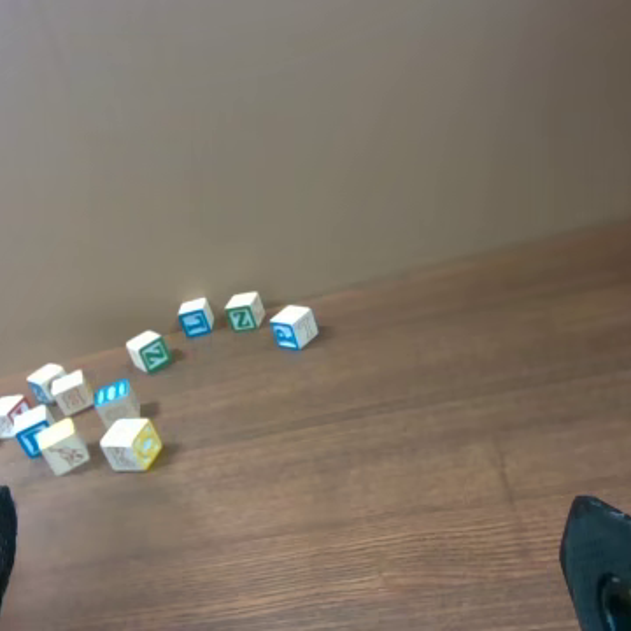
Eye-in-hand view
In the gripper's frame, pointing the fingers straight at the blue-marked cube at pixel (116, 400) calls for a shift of 15.1 cm left and 20.1 cm down.
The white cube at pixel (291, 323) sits 43.3 cm from the gripper's fingertips.
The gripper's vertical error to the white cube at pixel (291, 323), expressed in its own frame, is 15.5 cm down.
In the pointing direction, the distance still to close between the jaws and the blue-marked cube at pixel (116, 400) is 34.3 cm.
